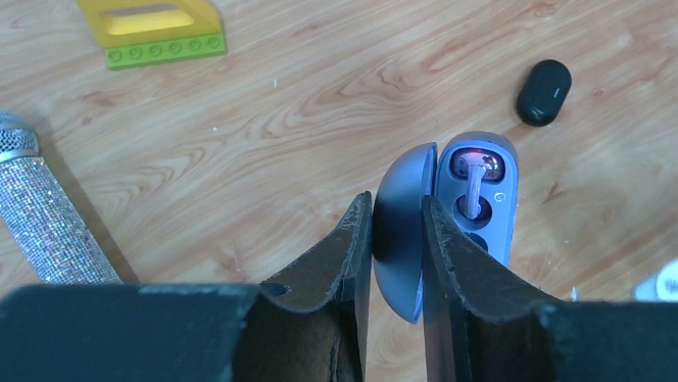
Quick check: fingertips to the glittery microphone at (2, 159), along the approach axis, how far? About 11cm
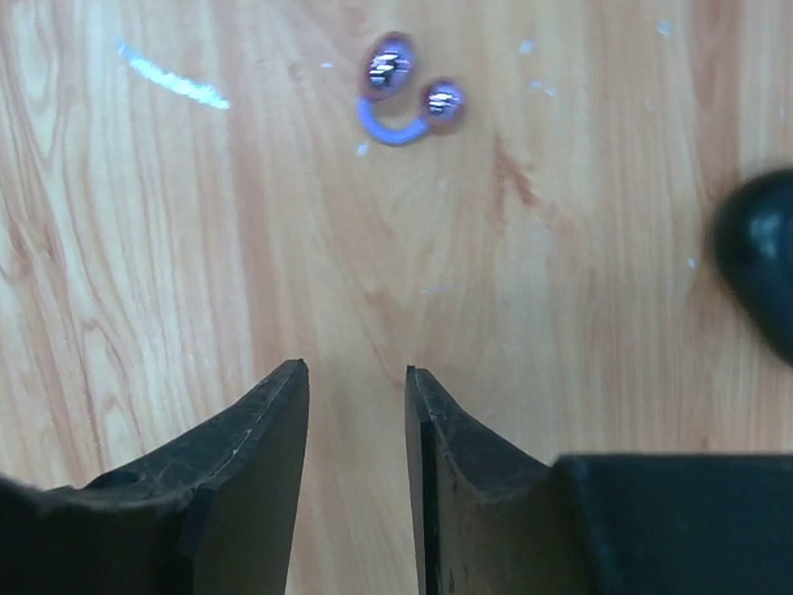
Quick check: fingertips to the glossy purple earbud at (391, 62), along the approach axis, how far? About 7cm
